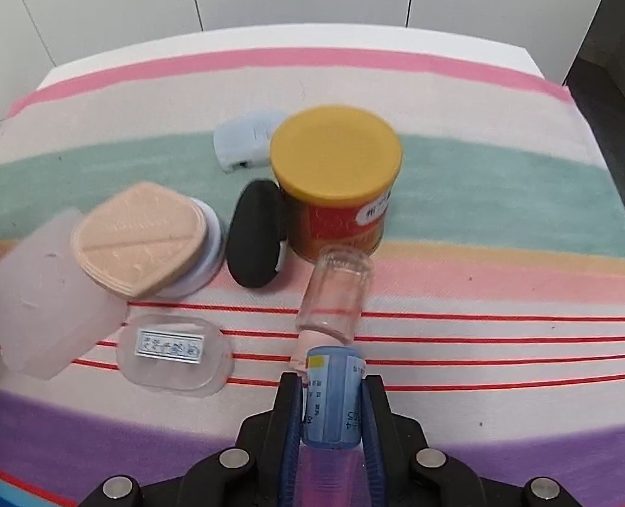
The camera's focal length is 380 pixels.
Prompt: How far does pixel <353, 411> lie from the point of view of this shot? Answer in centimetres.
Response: 10.8 centimetres

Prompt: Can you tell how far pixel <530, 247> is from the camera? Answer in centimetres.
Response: 19.5 centimetres

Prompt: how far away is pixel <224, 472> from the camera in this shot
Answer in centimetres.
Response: 6.5 centimetres

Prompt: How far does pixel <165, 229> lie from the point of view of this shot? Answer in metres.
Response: 0.177 metres

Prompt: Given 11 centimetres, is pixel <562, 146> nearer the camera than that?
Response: No

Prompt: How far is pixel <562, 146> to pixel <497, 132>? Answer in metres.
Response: 0.056 metres

